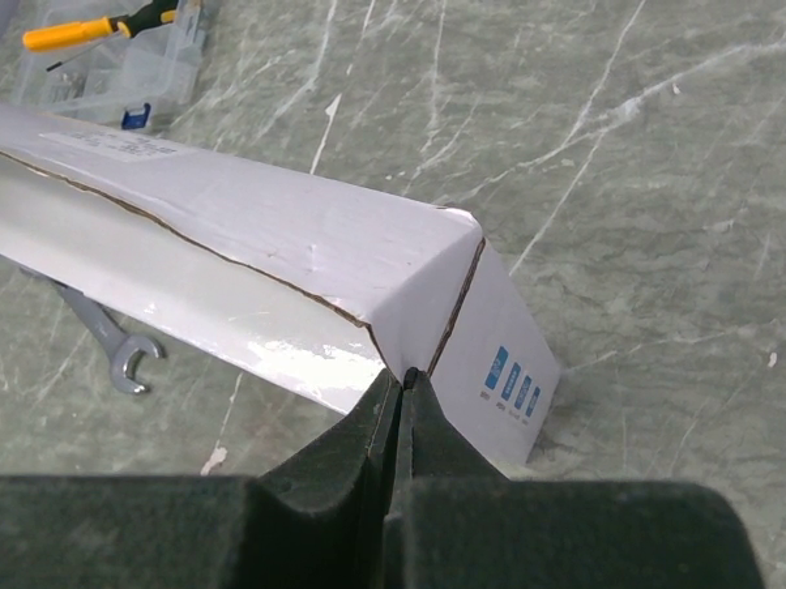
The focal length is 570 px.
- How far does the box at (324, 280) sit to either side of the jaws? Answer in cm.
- 1.9 centimetres left
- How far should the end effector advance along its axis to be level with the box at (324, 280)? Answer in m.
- 0.013 metres
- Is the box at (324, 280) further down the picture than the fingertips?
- no
